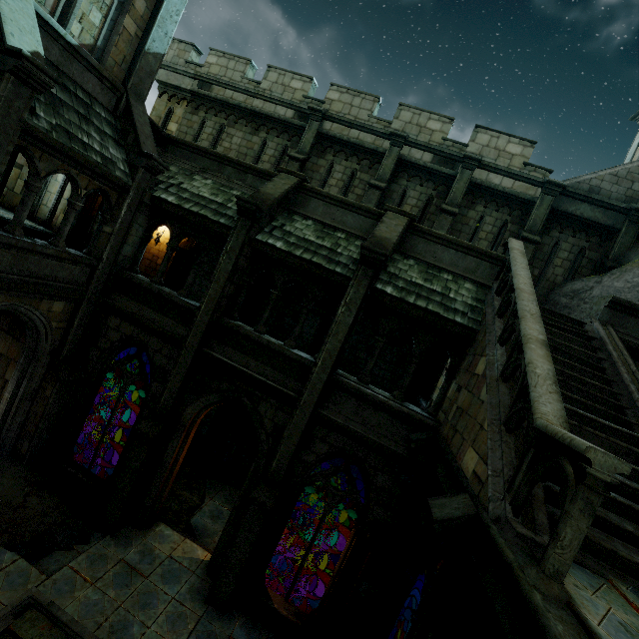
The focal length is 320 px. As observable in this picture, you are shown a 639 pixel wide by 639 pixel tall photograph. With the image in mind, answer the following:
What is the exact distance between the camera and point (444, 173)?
12.1 metres

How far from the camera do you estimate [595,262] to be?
1115 centimetres

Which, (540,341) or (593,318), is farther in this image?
(593,318)

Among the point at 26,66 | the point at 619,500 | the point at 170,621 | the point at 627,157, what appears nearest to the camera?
the point at 619,500

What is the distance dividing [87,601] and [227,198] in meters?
10.2

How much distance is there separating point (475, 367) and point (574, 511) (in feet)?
13.3

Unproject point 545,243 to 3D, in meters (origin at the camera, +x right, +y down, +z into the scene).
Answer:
(8.12, -2.74, 11.48)

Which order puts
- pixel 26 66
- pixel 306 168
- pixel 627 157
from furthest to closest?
pixel 627 157, pixel 306 168, pixel 26 66

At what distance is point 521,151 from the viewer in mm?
11586

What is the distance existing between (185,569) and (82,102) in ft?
39.7

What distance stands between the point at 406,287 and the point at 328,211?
351cm

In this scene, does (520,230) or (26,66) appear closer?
(26,66)

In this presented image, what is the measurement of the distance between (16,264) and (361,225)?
338 inches

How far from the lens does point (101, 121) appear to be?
8.30 m

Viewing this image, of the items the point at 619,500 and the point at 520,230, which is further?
the point at 520,230

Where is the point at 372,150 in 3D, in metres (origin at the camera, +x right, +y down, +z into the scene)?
(2.12, -6.70, 12.66)

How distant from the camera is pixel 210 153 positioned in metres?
10.5

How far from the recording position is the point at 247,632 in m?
7.54

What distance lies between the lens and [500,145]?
11.7 m

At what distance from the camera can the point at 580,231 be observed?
11242 mm

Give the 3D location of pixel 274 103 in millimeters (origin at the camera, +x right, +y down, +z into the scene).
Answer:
(-1917, -9123, 13484)

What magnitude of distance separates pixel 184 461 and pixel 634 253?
17.9m

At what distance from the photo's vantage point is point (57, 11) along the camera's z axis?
7074 millimetres
